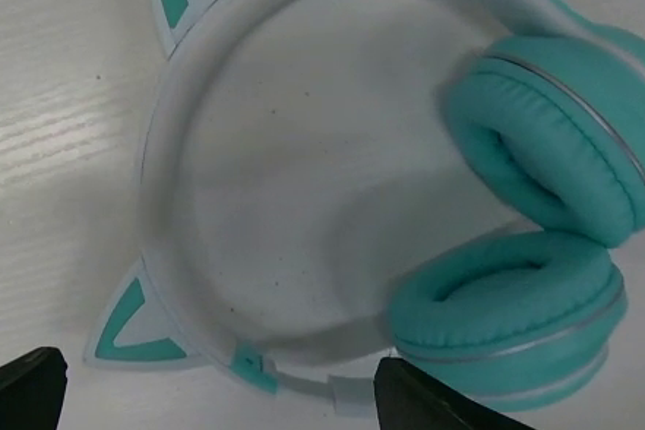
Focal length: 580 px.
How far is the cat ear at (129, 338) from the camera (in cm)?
23.1
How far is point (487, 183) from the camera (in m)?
0.256
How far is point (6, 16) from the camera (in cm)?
21.1
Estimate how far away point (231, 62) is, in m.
0.228
